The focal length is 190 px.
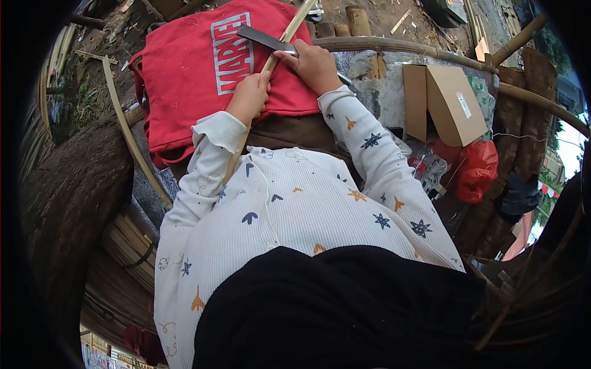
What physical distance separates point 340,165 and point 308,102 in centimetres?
13.6

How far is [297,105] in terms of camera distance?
1.089 ft

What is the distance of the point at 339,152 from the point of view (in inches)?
17.70

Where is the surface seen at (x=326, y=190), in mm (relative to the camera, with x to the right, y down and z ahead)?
(23, 9, 239)

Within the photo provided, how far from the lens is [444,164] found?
0.663 m

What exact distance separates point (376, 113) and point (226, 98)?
0.435 m

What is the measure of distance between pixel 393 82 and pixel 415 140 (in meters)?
0.300

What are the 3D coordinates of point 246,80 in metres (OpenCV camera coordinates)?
(-0.104, -0.173, 0.273)

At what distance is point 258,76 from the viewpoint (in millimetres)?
288

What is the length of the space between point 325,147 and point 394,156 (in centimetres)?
15.0

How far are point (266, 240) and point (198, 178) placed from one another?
17.0 centimetres

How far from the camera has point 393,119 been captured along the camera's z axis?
57.8 cm

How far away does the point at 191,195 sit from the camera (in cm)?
26.3

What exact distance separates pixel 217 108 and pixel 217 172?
0.393ft

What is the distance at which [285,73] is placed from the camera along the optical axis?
0.308 m

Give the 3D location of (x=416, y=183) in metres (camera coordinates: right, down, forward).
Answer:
(0.196, 0.001, 0.303)

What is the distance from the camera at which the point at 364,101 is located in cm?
51.4

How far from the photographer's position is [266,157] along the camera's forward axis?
28.8 cm
